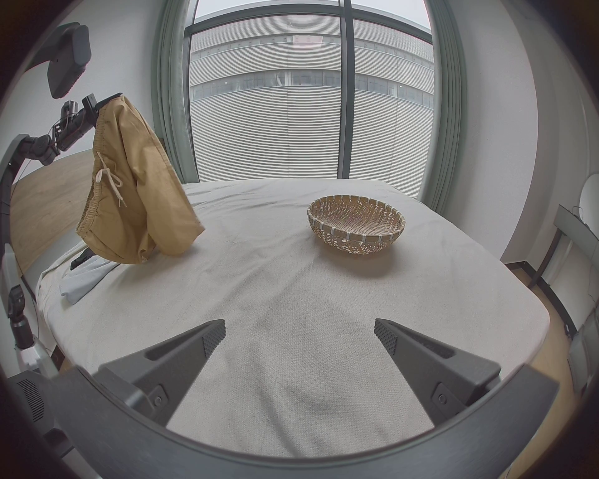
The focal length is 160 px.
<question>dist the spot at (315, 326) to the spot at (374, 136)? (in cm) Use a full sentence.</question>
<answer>The spot at (315, 326) and the spot at (374, 136) sit about 150.7 cm from each other.</answer>
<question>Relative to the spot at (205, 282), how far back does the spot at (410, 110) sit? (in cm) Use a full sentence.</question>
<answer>The extra depth of the spot at (410, 110) over the spot at (205, 282) is 66.7 cm.</answer>
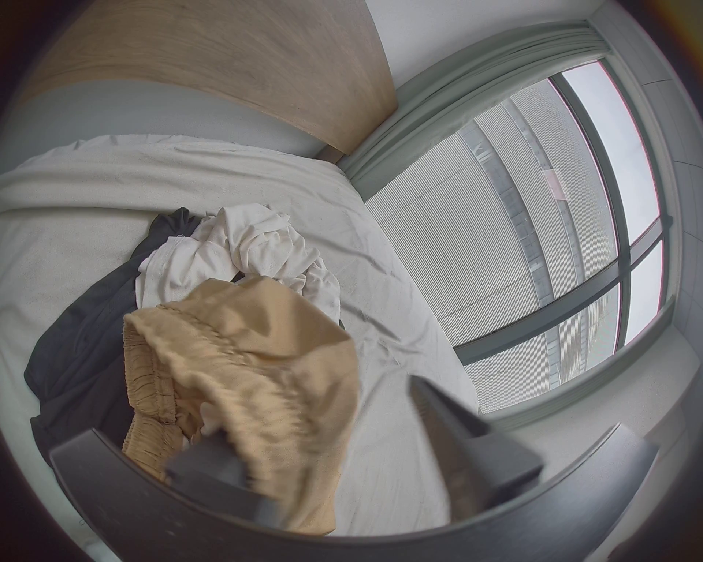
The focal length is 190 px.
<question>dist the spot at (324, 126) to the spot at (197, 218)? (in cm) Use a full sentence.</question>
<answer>The spot at (324, 126) and the spot at (197, 218) sit about 63.3 cm from each other.</answer>
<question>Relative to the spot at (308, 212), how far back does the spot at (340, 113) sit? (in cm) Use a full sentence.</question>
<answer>The extra depth of the spot at (340, 113) over the spot at (308, 212) is 7.8 cm.</answer>
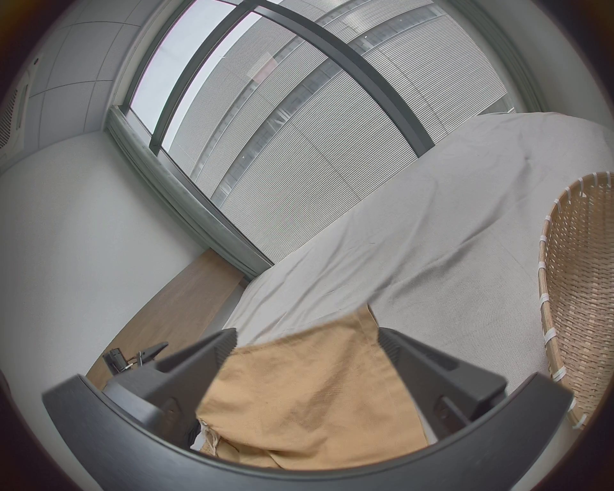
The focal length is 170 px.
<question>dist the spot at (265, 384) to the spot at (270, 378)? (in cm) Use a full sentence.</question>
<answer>The spot at (265, 384) and the spot at (270, 378) sit about 1.8 cm from each other.</answer>
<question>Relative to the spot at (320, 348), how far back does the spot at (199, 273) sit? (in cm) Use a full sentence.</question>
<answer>The extra depth of the spot at (199, 273) over the spot at (320, 348) is 80.4 cm.</answer>
